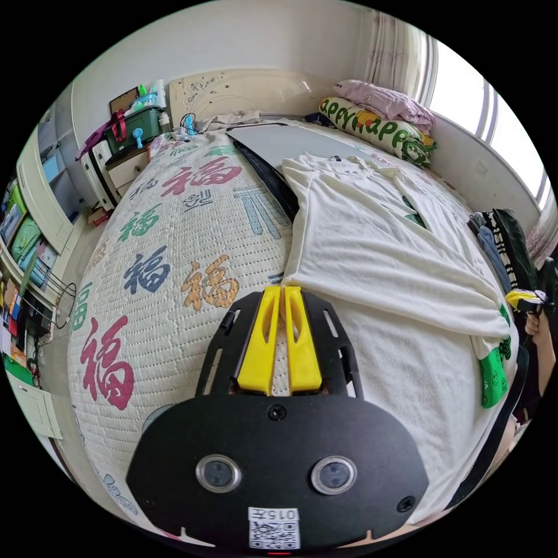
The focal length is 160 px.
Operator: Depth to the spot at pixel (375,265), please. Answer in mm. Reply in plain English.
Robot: Measured from the camera, the spot at pixel (375,265) is 201 mm away.
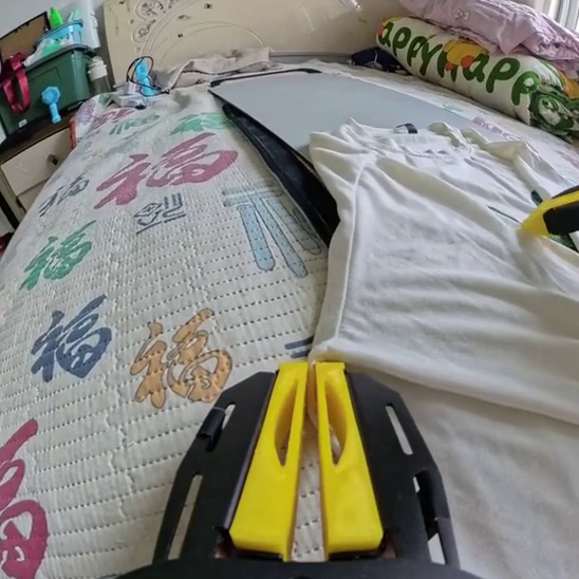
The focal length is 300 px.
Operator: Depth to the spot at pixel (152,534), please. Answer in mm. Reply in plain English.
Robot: Measured from the camera, the spot at pixel (152,534) is 118 mm away.
